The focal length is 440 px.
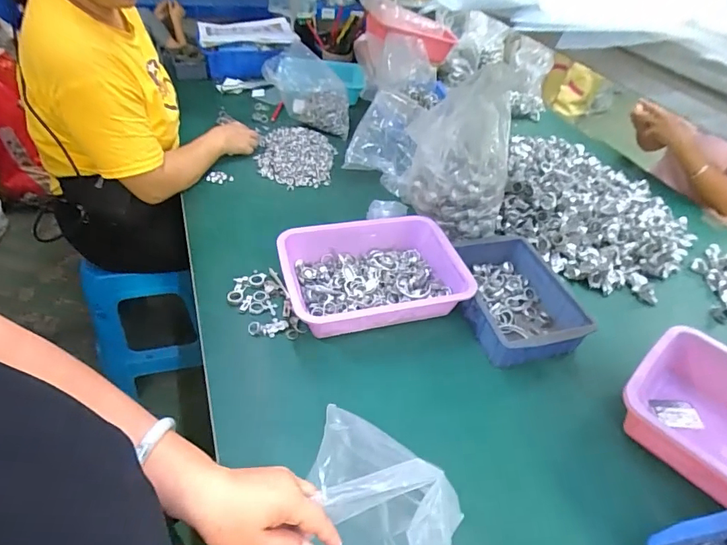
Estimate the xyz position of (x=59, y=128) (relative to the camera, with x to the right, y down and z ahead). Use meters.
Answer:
(-0.560, -0.265, 0.827)

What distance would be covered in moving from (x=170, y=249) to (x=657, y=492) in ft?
3.343

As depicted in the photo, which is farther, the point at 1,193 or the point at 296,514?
the point at 1,193

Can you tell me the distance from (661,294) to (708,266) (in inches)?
6.28

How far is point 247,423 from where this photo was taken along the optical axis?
0.646 metres

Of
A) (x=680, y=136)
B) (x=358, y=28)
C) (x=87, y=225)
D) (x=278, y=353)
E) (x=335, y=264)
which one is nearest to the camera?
(x=278, y=353)

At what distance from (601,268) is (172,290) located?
3.313 ft

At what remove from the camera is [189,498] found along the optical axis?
1.090 feet

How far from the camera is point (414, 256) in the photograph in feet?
2.710

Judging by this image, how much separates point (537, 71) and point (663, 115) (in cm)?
43.3

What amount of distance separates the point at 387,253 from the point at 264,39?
991 mm

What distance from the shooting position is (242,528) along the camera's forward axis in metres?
0.336

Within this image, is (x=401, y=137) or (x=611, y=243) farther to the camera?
(x=401, y=137)

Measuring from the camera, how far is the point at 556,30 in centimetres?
45.1

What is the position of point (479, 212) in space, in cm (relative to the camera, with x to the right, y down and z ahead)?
(22.3, -11.7, 84.3)

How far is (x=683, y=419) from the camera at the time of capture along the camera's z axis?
0.640m

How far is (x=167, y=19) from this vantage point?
6.811 ft

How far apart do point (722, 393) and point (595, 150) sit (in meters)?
0.731

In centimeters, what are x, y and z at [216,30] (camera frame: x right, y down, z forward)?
(-47.4, -78.1, 143.3)

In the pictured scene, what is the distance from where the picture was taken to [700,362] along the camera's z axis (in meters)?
0.671

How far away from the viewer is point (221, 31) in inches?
56.12

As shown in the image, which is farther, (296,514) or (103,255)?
(103,255)

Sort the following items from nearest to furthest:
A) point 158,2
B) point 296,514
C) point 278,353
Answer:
1. point 296,514
2. point 278,353
3. point 158,2
